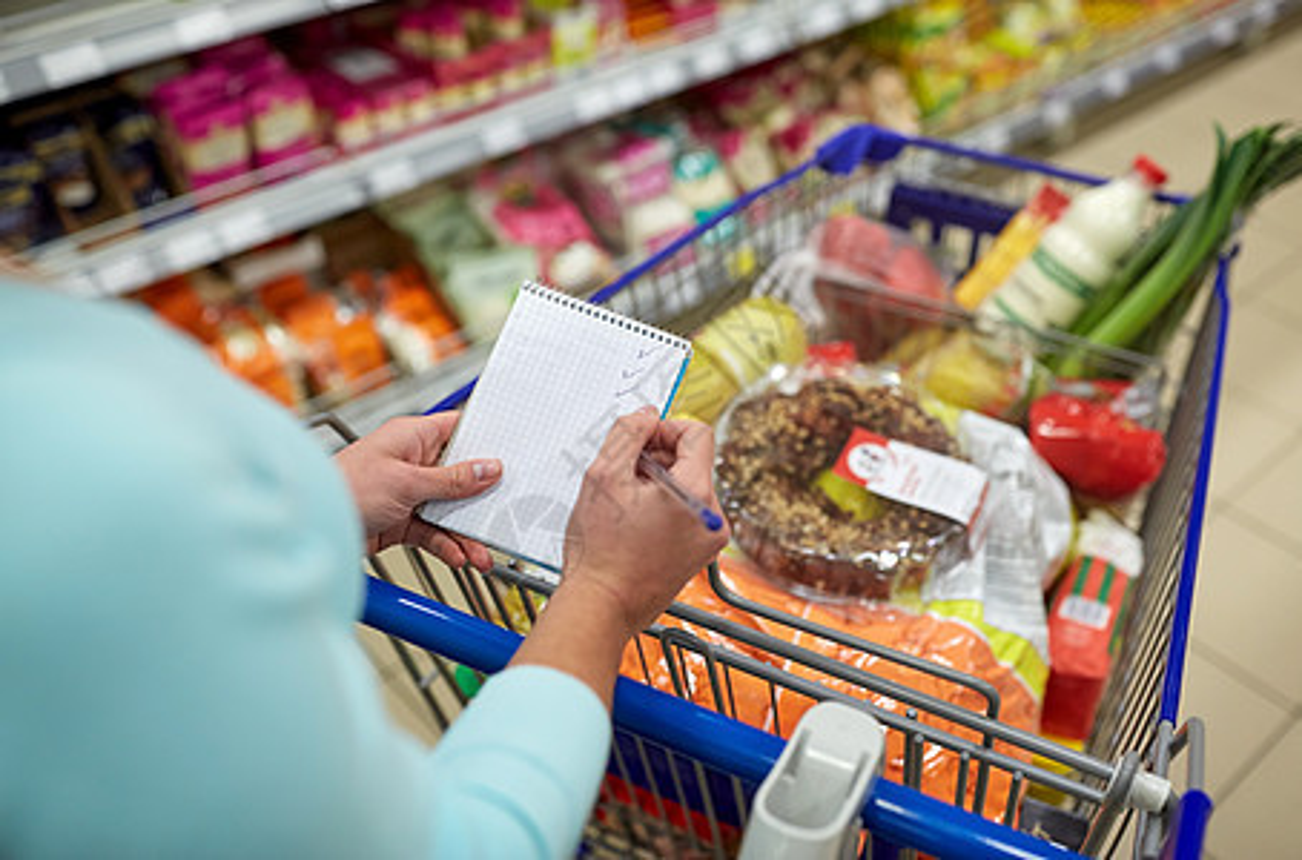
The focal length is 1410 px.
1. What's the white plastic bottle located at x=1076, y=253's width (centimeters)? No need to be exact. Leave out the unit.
8
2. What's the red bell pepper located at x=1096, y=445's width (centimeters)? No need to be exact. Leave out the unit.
10
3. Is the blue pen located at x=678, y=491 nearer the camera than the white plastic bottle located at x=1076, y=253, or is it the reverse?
blue pen
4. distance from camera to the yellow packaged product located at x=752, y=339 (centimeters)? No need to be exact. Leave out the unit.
139
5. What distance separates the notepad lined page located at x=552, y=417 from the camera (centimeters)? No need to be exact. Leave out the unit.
106
